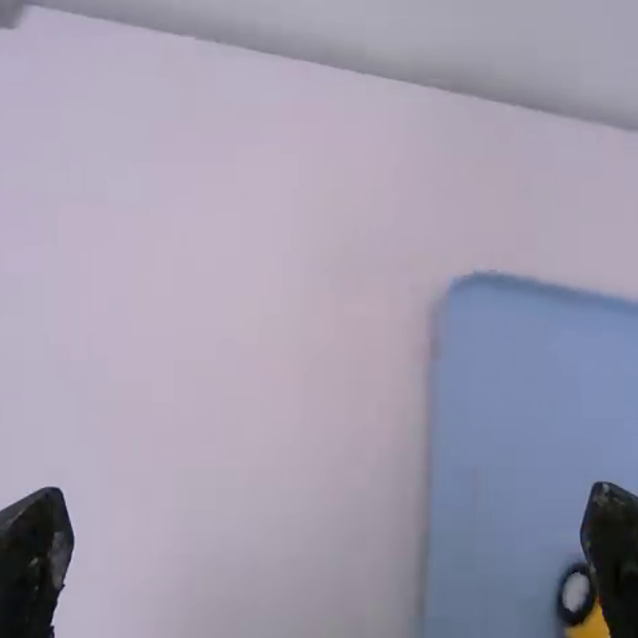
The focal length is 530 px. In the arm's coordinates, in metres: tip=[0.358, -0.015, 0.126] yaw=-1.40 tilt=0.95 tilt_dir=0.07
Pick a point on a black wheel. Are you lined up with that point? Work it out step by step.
Black wheel: pixel (578, 590)
Spot straight below the gripper: (277, 569)
Offset right in the picture ≈ 0.138 m
Offset up in the picture ≈ -0.010 m
Picture right, in the arm's axes = (cos(yaw), sin(yaw)) = (cos(-1.40), sin(-1.40)) = (0.170, -0.985)
Picture up, in the arm's axes = (-sin(yaw), cos(yaw)) = (0.985, 0.170)
Move = offset right · picture right + offset up · picture up = 0.138 · (0.170, -0.985) + (-0.010) · (0.985, 0.170) = (0.014, -0.138) m
New position = tip + move = (0.358, -0.015) + (0.014, -0.138) = (0.372, -0.153) m
Distance to move = √(0.014² + (-0.138)²) = 0.139 m
Lined up (within 0.02 m)? 0.139 ≥ 0.02, so no
